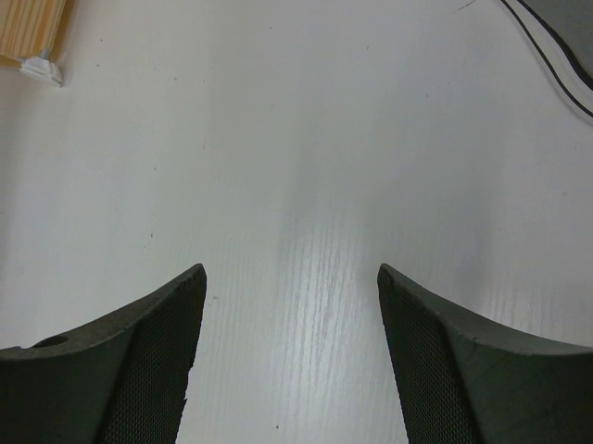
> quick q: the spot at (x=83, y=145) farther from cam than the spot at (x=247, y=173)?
Yes.
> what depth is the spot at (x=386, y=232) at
Approximately 22.4 cm.
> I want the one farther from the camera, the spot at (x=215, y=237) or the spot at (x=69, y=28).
The spot at (x=69, y=28).
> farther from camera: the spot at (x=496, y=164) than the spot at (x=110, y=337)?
Yes.
